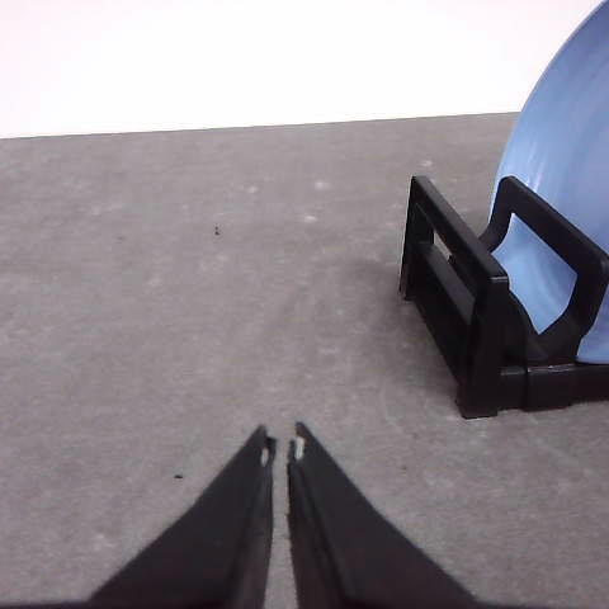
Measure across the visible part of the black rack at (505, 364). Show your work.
Actual span ≈ 12.3 cm
Edge pixels: (520, 182), (543, 409)
Span in the image = √((543 − 520)² + (409 − 182)²) = 228 px
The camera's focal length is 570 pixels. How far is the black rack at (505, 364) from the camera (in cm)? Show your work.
Depth = focal length × actual span / span in the image = 570 × 12.3 / 228 = 30.8 cm
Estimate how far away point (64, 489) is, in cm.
25.3
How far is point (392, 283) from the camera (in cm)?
38.5
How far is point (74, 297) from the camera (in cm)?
38.4
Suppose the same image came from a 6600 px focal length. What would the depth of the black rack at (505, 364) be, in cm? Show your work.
Depth = focal length × actual span / span in the image = 6600 × 12.3 / 228 = 356.1 cm
